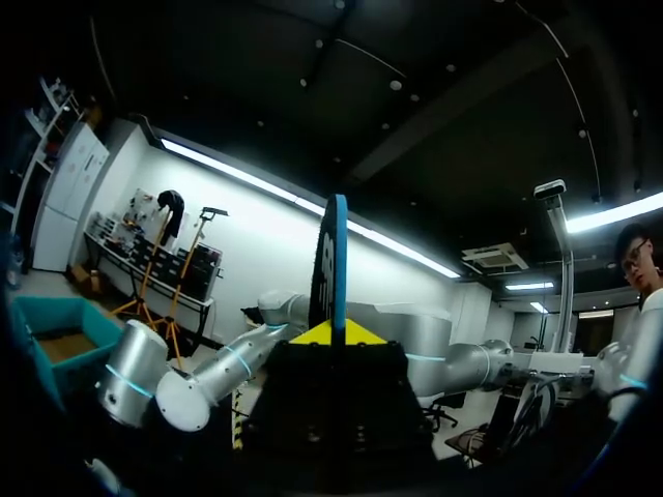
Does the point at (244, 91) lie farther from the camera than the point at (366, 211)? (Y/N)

N

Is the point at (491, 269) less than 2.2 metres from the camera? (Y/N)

N

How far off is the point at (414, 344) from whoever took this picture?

0.29 metres

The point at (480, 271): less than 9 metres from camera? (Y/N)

Y

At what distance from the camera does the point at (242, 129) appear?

2.86 metres

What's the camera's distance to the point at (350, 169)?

2.93 metres

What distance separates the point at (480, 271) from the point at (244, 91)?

5.55 metres

